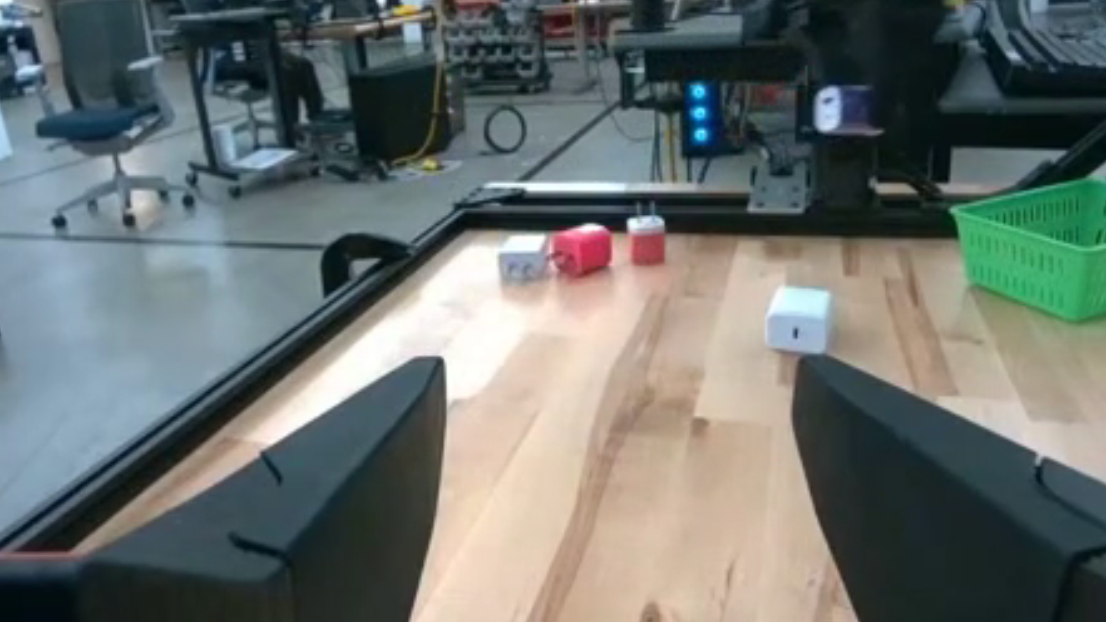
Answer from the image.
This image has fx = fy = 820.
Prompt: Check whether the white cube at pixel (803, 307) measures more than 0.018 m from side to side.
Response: Yes

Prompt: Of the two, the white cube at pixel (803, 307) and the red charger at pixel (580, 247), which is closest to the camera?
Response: It's the white cube.

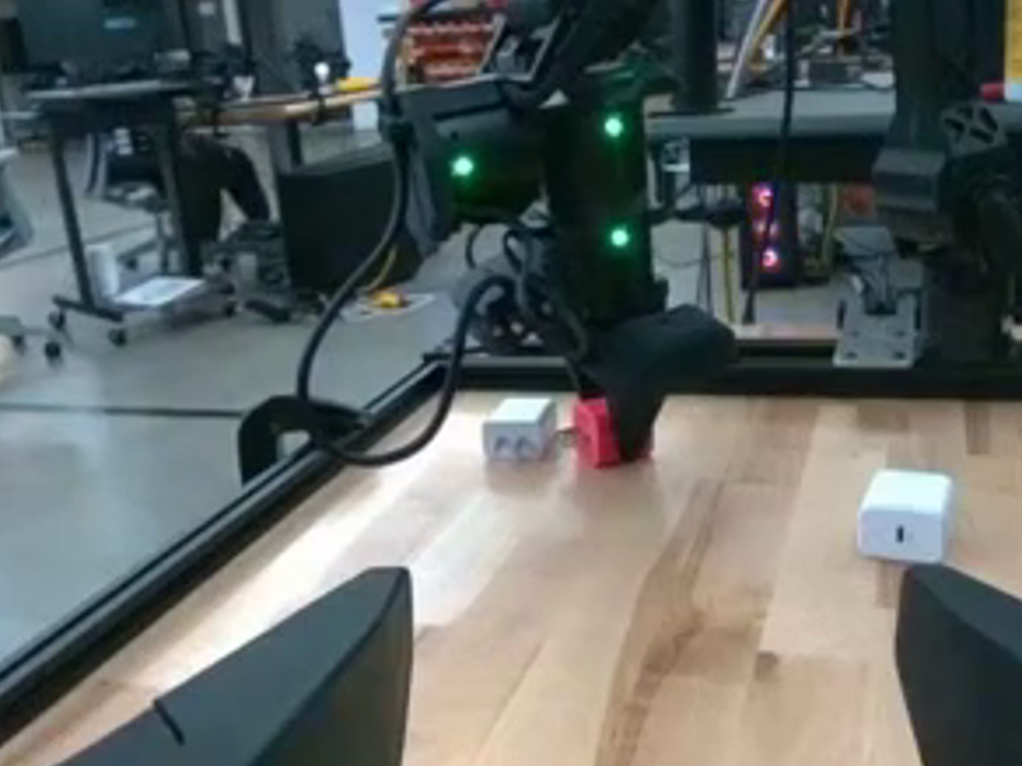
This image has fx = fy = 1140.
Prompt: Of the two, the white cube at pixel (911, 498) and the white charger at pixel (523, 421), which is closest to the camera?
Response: It's the white cube.

